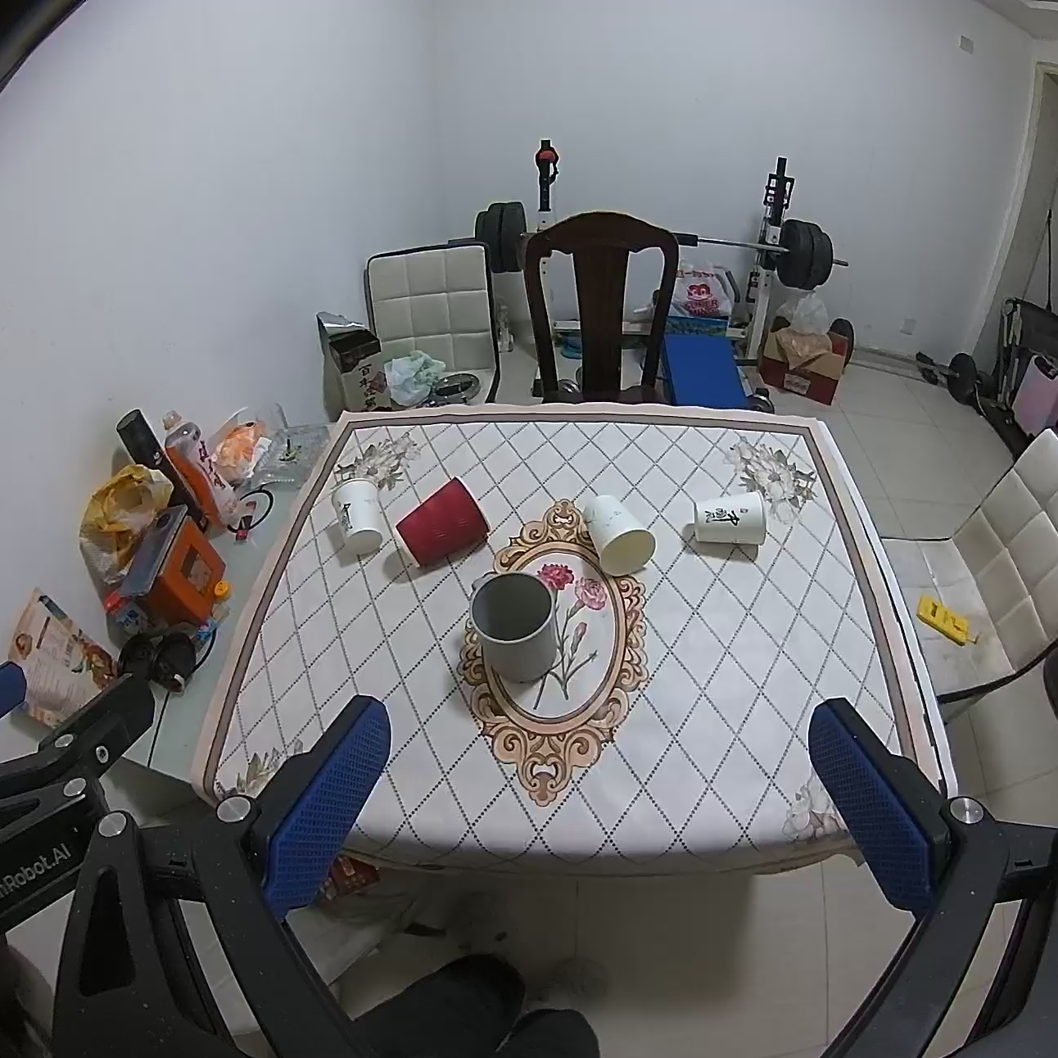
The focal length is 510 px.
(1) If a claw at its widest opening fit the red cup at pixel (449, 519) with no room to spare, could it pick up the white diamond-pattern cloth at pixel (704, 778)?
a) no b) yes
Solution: a
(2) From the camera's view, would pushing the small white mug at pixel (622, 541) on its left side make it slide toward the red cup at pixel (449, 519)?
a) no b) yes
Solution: a
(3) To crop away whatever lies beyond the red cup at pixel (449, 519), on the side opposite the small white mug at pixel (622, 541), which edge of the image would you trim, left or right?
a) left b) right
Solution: a
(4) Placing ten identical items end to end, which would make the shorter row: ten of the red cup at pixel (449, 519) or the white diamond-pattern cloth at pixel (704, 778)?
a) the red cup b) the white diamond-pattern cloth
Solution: a
